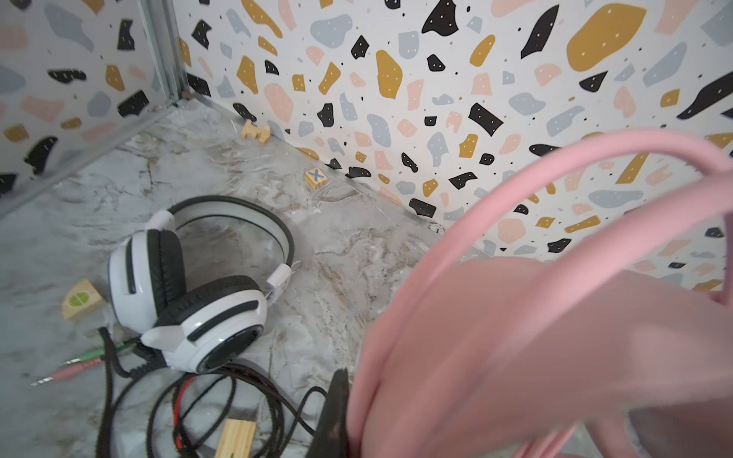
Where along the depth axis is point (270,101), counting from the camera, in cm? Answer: Point (270,101) sits about 47.8cm away.
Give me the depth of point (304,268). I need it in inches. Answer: Point (304,268) sits about 15.1in away.
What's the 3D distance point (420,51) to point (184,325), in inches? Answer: The distance is about 16.2in.
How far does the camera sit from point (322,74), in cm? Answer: Roughly 41.7cm from the viewpoint.
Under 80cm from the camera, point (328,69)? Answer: Yes.
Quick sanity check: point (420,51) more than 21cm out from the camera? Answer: Yes.
